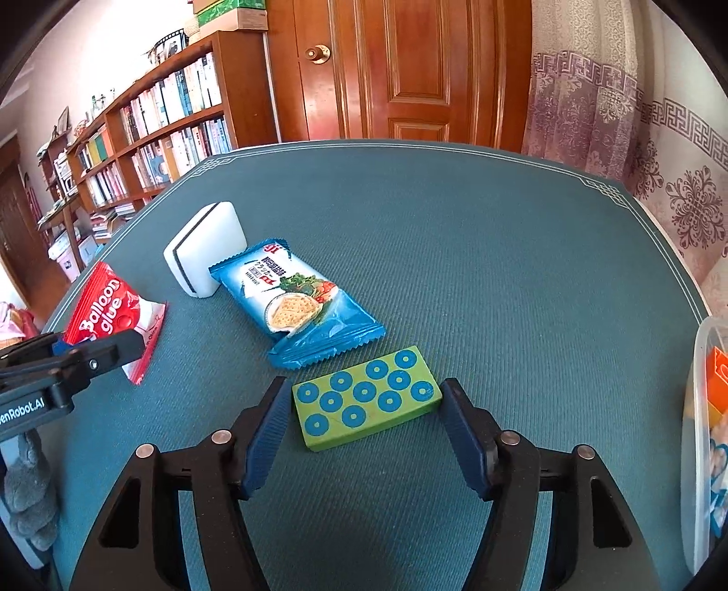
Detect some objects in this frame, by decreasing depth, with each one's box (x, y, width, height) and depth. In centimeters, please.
book: [147, 143, 23, 42]; 86.4 cm
book: [159, 137, 21, 45]; 77.2 cm
white eraser: [164, 202, 83, 96]; 16.8 cm
blue snack packet: [209, 239, 177, 130]; 13.3 cm

